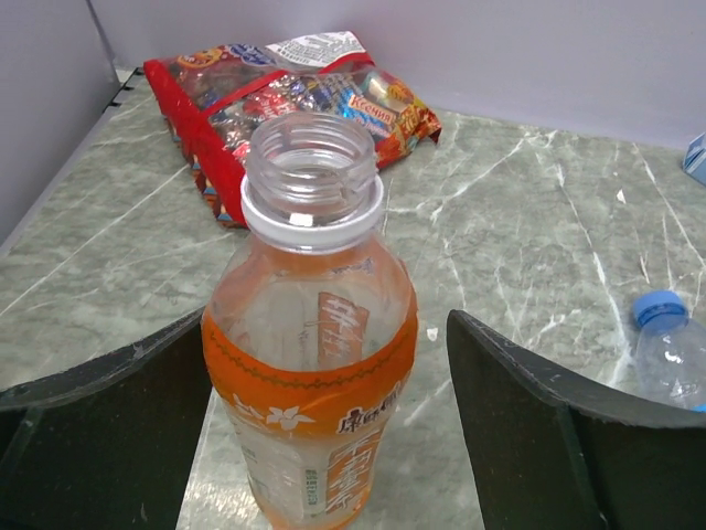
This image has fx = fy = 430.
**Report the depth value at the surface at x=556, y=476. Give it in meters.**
Somewhere near 0.071m.

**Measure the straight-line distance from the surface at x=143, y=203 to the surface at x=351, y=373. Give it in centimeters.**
approx 31.1cm

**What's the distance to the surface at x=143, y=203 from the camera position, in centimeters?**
Somewhere near 35.9cm.

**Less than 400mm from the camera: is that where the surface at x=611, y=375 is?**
Yep

